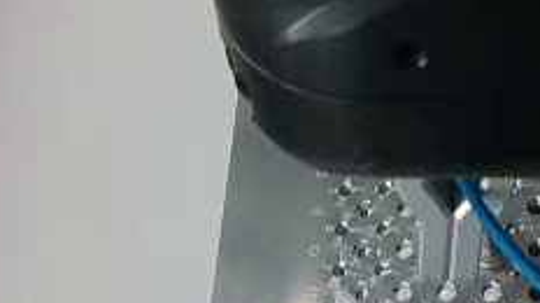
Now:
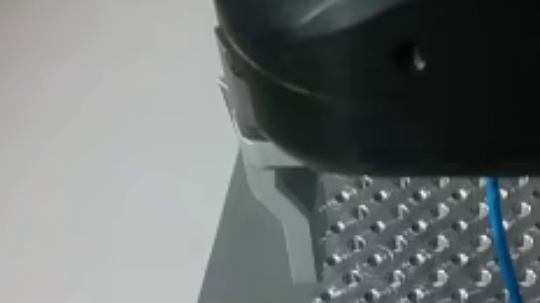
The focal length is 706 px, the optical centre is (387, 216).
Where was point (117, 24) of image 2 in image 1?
out of view
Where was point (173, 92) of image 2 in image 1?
out of view
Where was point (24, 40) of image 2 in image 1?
out of view
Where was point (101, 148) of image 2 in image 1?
out of view
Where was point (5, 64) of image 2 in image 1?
out of view
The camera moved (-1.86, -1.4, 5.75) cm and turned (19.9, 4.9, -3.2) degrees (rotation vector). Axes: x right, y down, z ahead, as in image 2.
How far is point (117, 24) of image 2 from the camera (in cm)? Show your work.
Same point in image 1: out of view, so can't triangulate
Depth by eye ≈ 168.3 cm
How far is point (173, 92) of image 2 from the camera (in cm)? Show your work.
Same point in image 1: out of view, so can't triangulate
Depth by eye ≈ 147.6 cm
